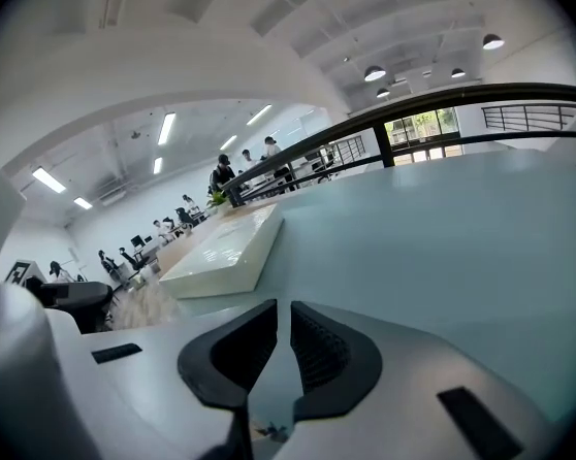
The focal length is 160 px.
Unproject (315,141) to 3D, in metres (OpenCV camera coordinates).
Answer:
(0.159, -0.501, 0.808)

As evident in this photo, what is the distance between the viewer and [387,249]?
202mm

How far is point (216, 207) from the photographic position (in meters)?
1.331

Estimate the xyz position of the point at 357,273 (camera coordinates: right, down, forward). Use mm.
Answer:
(90, 57, 189)

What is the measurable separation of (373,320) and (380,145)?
2.524 ft

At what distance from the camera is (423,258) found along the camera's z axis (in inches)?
6.16

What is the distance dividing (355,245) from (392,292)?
0.107 m

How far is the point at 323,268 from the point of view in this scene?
0.226 metres

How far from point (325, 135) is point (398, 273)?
2.697 ft

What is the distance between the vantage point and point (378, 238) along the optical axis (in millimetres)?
231

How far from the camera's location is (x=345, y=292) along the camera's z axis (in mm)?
172

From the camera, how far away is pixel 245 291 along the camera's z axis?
237mm

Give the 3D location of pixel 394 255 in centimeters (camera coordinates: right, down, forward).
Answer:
(14.2, 3.5, 18.5)

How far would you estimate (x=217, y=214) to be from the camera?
53.22 inches

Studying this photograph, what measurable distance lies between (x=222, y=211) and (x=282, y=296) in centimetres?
129.3

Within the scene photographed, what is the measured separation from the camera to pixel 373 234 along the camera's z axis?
246 mm
